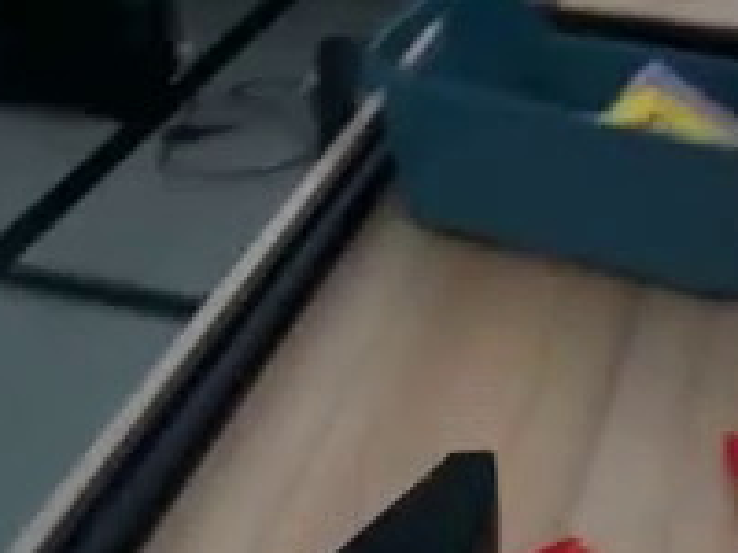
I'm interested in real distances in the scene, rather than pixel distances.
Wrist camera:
| the spot at 134,219–the spot at 481,116 distance | 1.73 meters |
| the spot at 127,293 distance from the spot at 49,245 | 0.21 meters |
| camera-to-spot at 79,49 distance | 2.43 meters |
| the spot at 94,208 camera range | 2.18 meters |
| the spot at 49,245 distance to camera | 2.10 meters |
